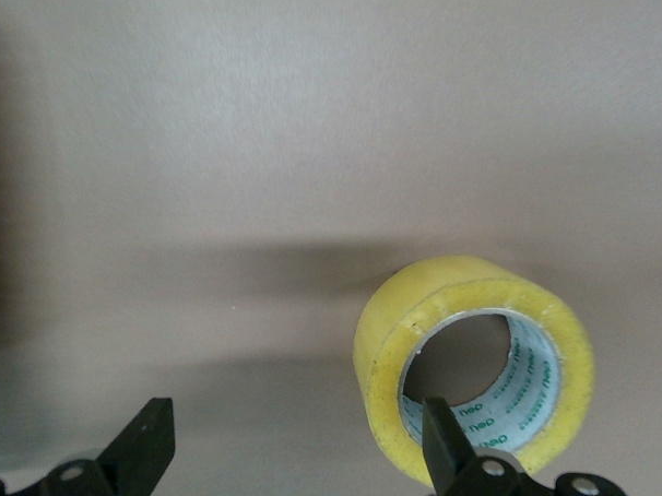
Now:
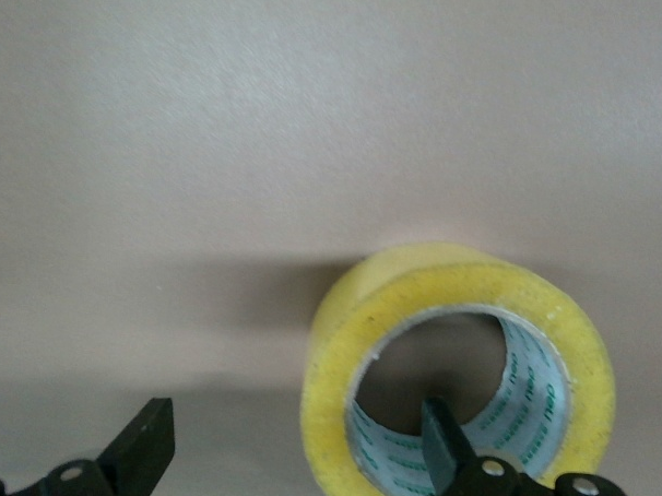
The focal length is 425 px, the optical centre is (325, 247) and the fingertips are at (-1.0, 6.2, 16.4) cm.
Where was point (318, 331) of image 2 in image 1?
[373, 330]
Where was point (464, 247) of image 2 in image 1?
[478, 260]
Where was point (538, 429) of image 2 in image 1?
[538, 395]
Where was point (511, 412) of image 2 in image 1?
[517, 383]
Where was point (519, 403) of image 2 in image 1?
[523, 376]
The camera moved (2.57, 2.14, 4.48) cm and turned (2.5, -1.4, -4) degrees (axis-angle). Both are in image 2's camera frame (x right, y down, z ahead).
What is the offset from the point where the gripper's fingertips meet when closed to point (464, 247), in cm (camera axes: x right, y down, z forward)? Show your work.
In image 1: (478, 260)
Lens distortion: small
Corrected for the turn = (478, 260) rotated by (-2.5, 1.4, 4) degrees = (488, 290)
Disparity in y = 290 - 247 = 43 px
Pixels from centre = 290 - 247 = 43 px
Depth = (focal length * move down - pixels from centre * move ahead) / disparity = (425 * 2.14 - 43 * 4.48) / 43 = (909.5 - 192.64) / 43 = 716.86 / 43 = 16.7 cm
Right of the camera = (x - centre x) * depth / focal length = (464 - 325) * 16.7 / 425 = 5.5 cm
Down from the camera = (y - centre y) * depth / focal length = (247 - 247) * 16.7 / 425 = 0.0 cm
Offset = (right, down, depth) - fingertips = (5.5, 0.0, 16.7) - (-1.0, 6.2, 16.4) = (6.5, -6.2, 0.3) cm
Is that point where the fingertips would close? no
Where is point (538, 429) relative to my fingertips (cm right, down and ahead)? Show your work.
In image 1: (538, 395)
Lens distortion: small
Corrected for the turn = (538, 395) rotated by (-2.5, 1.4, 4) degrees = (543, 434)
Disparity in x = 543 - 538 = 5 px, too small to triangulate
Depth: about 15.9 cm
Right of the camera = (x - centre x) * depth / focal length = (538 - 325) * 15.9 / 425 = 8.0 cm
Down from the camera = (y - centre y) * depth / focal length = (429 - 247) * 15.9 / 425 = 6.8 cm
Offset = (right, down, depth) - fingertips = (8.0, 6.8, 15.9) - (-1.0, 6.2, 16.4) = (9.0, 0.6, -0.5) cm
Is that point where the fingertips would close? no
